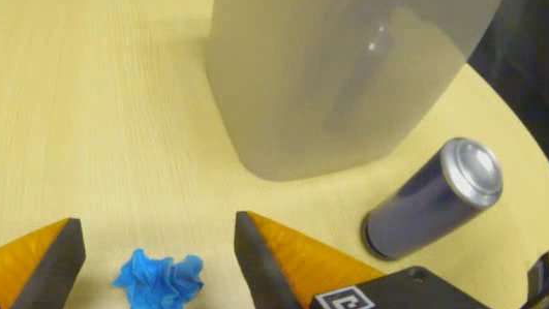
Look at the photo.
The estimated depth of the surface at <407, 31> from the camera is 0.158 metres.
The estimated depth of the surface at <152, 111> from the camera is 0.285 metres.
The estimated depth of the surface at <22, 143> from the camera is 0.217 metres.
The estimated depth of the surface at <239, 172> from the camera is 0.279 metres.
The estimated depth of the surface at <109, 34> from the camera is 0.328 metres.
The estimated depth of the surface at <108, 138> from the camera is 0.253 metres.
